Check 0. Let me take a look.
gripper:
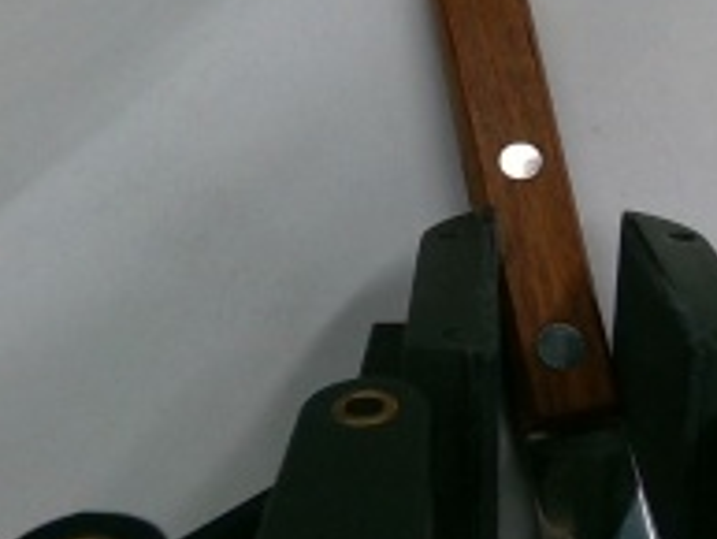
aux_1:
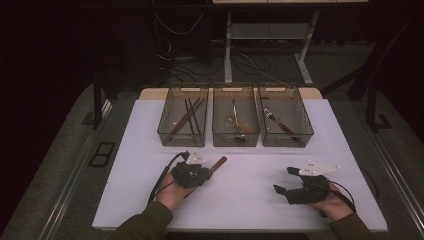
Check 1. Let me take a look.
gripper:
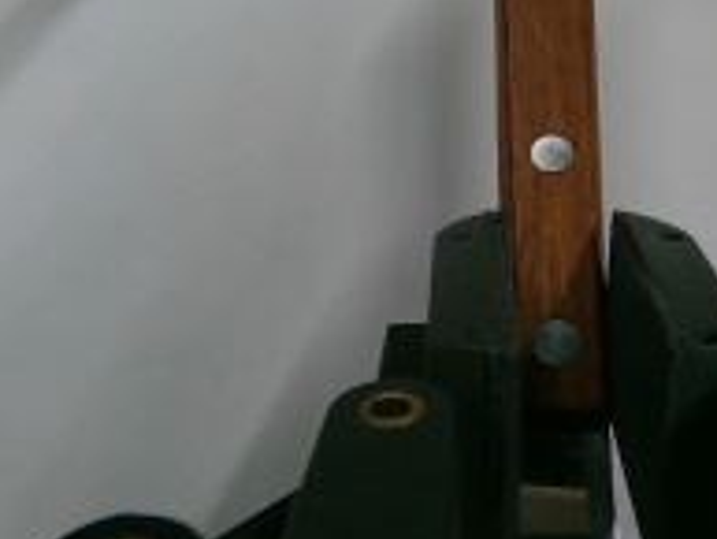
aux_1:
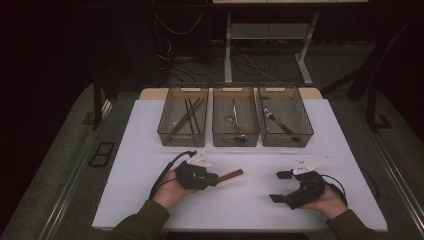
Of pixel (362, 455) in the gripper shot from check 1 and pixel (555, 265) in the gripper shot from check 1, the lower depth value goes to pixel (362, 455) in the gripper shot from check 1.
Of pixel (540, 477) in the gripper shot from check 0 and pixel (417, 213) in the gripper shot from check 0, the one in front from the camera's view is pixel (540, 477) in the gripper shot from check 0.
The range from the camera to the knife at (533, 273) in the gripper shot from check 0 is 3.6 inches.
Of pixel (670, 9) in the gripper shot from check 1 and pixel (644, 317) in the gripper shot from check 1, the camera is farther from pixel (670, 9) in the gripper shot from check 1.
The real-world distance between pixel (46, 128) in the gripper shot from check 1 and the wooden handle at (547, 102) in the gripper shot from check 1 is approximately 4.0 inches.
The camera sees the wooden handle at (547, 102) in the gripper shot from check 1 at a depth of 3.8 inches.
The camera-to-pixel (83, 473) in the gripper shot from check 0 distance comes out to 4.3 inches.
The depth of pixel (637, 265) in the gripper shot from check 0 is 3.2 inches.
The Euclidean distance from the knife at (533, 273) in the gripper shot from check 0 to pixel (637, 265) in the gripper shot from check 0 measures 0.5 inches.
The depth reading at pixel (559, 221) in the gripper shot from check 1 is 3.6 inches.
